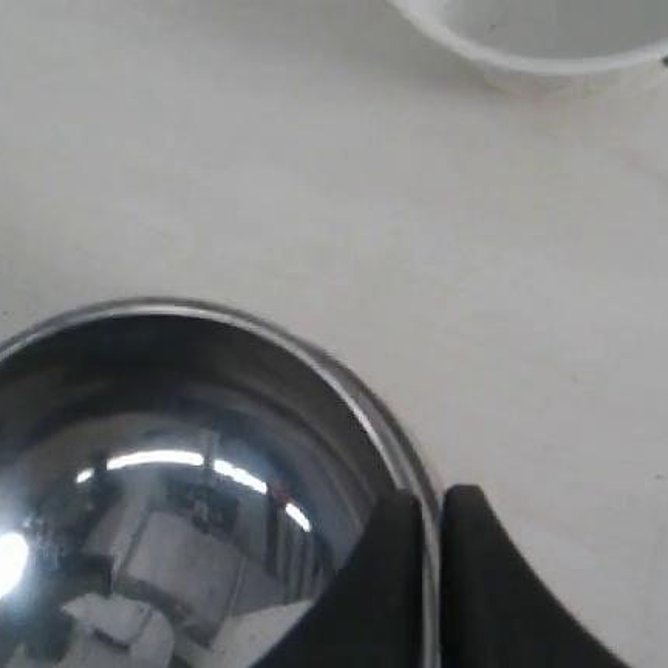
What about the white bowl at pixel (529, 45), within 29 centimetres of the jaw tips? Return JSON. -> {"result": true}
